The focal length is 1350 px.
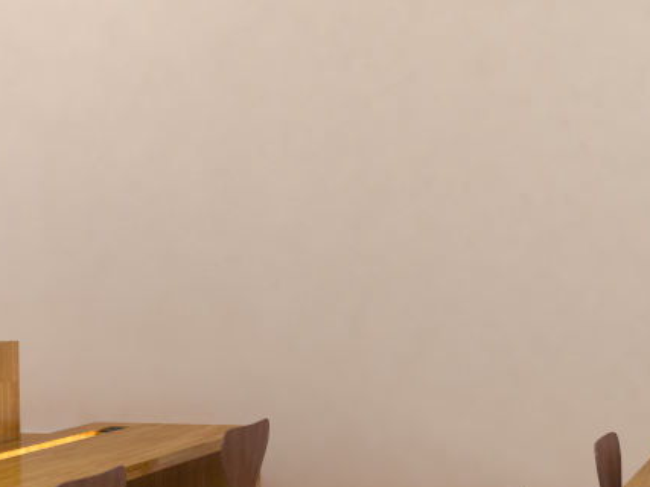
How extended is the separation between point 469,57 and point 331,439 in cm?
199

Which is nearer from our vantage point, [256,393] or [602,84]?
[602,84]

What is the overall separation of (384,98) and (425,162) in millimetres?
380

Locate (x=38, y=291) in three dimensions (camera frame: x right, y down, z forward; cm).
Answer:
(-155, 26, 731)

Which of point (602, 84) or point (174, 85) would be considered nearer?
point (602, 84)

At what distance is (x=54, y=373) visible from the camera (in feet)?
23.9

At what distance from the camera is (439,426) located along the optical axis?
649 cm

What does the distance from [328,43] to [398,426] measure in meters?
1.92

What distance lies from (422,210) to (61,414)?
2287 mm

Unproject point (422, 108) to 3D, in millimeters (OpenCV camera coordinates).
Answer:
(472, -653, 6524)

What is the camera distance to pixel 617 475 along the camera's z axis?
4271 millimetres

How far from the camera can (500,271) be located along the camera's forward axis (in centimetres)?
638

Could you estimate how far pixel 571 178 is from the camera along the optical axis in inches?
246

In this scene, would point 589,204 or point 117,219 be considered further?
point 117,219

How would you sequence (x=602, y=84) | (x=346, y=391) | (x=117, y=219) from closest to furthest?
(x=602, y=84), (x=346, y=391), (x=117, y=219)

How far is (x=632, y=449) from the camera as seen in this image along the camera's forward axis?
243 inches

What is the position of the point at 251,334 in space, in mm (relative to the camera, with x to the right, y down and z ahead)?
(-370, 458, 6850)

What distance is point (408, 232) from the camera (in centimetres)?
655

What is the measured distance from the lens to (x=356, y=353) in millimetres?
6644

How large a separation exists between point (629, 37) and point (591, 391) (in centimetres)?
164

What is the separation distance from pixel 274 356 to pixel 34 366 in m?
1.42

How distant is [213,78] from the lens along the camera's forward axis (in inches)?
273

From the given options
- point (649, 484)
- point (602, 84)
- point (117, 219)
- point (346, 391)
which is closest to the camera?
point (649, 484)
